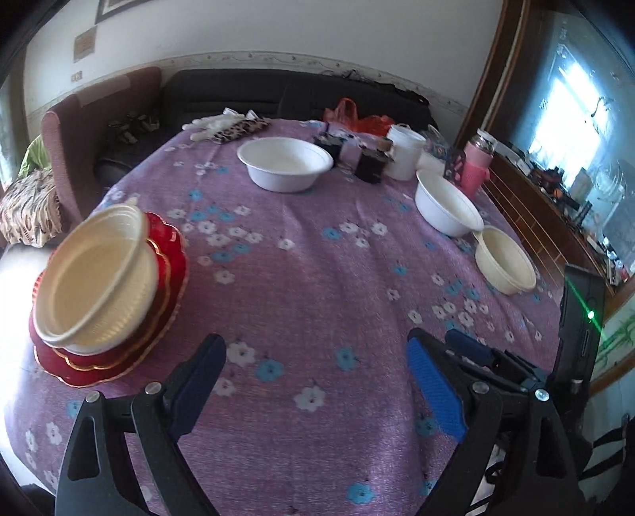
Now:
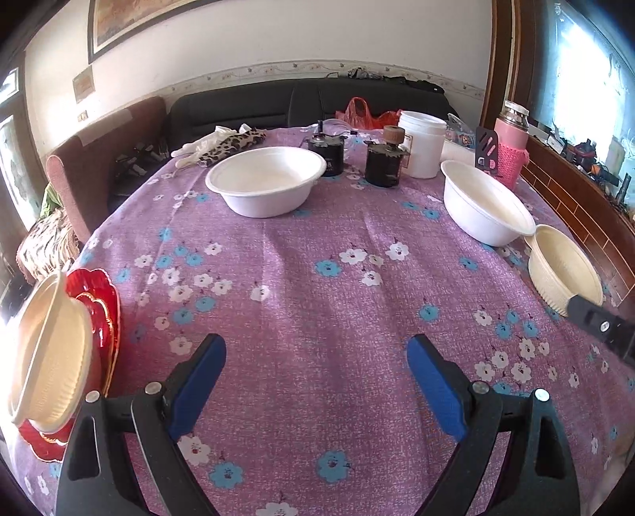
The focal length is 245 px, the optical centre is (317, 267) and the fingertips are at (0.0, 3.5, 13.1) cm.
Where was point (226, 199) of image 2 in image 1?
[252, 173]
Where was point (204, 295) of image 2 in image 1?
[240, 242]
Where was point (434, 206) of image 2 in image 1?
[407, 202]
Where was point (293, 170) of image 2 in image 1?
[306, 160]
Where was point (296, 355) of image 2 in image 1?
[316, 284]
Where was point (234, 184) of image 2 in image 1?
[260, 162]
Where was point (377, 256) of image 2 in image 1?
[365, 230]
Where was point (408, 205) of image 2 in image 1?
[387, 199]
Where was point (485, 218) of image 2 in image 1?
[445, 215]
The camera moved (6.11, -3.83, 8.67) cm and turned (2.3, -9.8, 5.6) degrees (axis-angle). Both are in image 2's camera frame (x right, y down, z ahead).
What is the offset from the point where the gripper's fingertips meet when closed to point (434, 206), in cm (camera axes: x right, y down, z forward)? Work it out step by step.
Same point in image 1: (407, 202)
Lens distortion: too large to triangulate
Depth ≈ 30.4 cm
Right of the camera ≈ 16.3 cm
Down from the camera ≈ -8.5 cm
Offset = (right, down, depth) − fingertips = (16.3, -8.5, 30.4) − (0.0, 3.5, 13.1) = (16.3, -12.0, 17.3) cm
Between the fingers? no
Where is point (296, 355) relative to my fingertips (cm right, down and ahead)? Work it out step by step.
Same point in image 1: (316, 284)
Lens distortion: small
Corrected for the turn = (316, 284) rotated by (-2.3, 9.8, -5.6) degrees = (360, 292)
Shift in x = 360 − 296 = 64 px
Pixels from centre = 360 − 317 = 43 px
Depth = (focal length × move right − pixels from centre × move ahead) / shift = (245 × 6.11 − 43 × 8.67) / 64 = (1496.95 − 372.81) / 64 = 1124.14 / 64 = 17.6 cm
Right of the camera ≈ -1.6 cm
Down from the camera ≈ 6.7 cm
Offset = (right, down, depth) − fingertips = (-1.6, 6.7, 17.6) − (0.0, 3.5, 13.1) = (-1.6, 3.2, 4.5) cm
Between the fingers? no
